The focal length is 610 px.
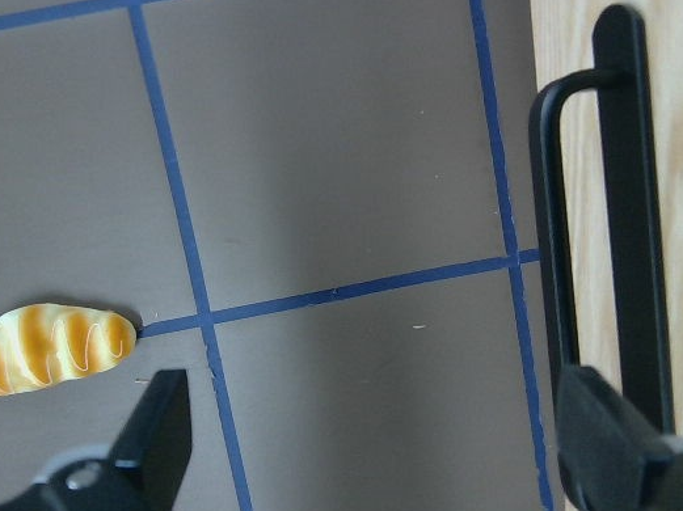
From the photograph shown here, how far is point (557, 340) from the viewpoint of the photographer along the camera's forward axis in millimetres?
255

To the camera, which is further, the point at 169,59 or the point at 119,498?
the point at 169,59

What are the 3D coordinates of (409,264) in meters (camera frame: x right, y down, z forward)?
(0.052, 0.006, 0.469)

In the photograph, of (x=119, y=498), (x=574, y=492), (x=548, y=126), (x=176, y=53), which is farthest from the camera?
(x=176, y=53)

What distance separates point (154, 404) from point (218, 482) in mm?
400

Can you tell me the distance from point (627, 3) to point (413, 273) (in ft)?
0.83

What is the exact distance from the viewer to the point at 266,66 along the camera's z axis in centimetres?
43.7

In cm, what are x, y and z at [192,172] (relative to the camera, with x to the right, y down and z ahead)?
(-11.0, -6.1, 44.7)

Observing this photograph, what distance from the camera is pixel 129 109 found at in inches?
17.16

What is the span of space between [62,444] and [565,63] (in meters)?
0.45

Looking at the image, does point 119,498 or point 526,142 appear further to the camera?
point 526,142

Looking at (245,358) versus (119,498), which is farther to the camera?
(245,358)

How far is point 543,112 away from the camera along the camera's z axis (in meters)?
0.24

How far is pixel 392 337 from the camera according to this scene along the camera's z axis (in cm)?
47.8

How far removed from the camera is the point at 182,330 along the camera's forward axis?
1.531 ft

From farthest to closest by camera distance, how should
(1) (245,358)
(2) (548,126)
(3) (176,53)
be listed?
1. (1) (245,358)
2. (3) (176,53)
3. (2) (548,126)

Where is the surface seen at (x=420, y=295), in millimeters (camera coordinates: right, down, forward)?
(60, 31, 473)

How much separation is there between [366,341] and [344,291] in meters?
0.04

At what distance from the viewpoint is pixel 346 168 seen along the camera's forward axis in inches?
17.84

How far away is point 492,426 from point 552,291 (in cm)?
27.9

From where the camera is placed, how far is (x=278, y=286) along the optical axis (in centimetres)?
46.6

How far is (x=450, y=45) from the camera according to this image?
17.39 inches

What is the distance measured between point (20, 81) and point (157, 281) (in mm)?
172
